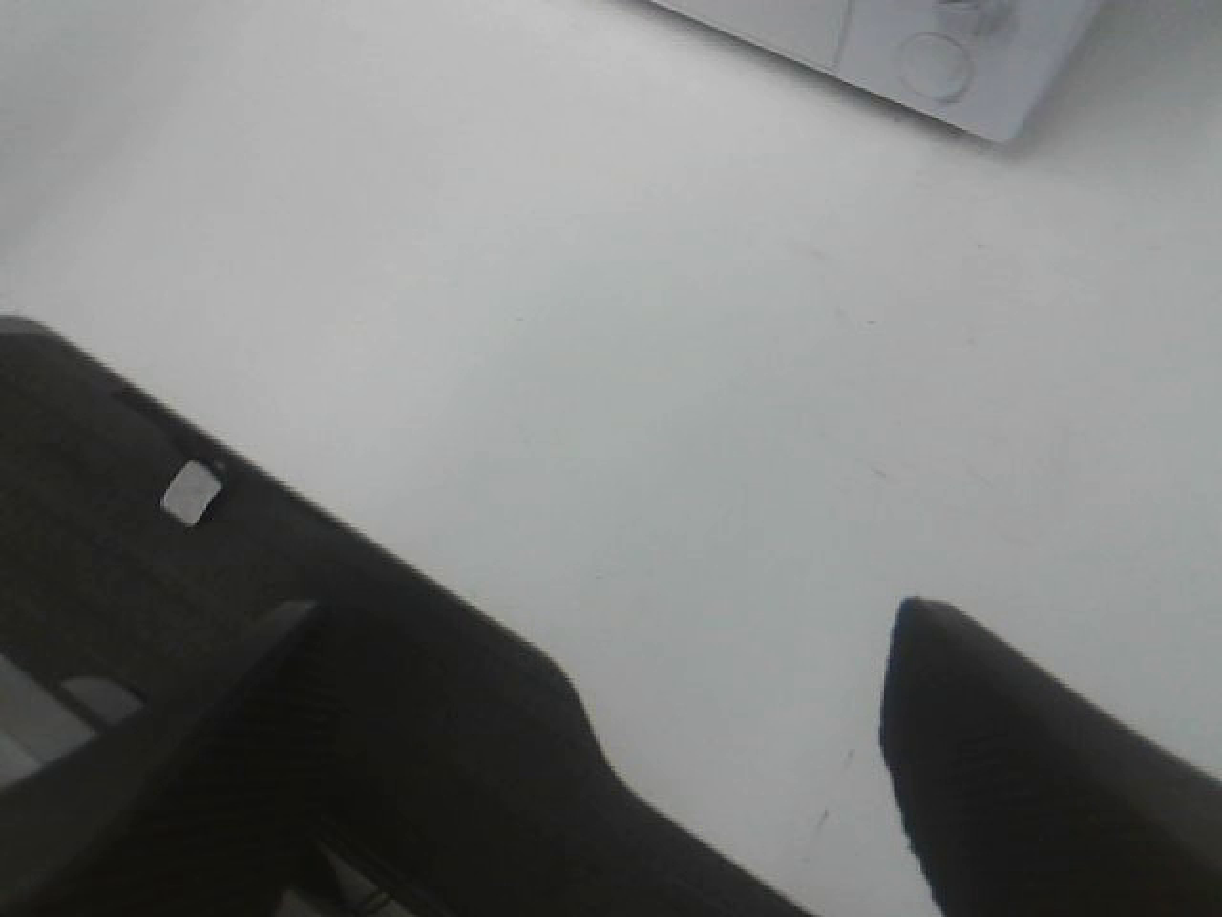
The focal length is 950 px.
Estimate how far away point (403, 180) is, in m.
0.493
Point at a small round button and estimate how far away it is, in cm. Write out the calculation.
Location: (936, 65)
Edges: (898, 52), (971, 81)
Size in pixels = √((971 − 898)² + (81 − 52)²) = 79 px
Real size ≈ 3.6 cm
Distance from the camera = focal length × real size / size in pixels = 950 × 3.6 / 79 = 43.3 cm
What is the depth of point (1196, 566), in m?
0.384
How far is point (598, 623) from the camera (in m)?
0.389
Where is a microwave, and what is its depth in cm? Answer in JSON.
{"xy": [974, 65], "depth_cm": 43.6}
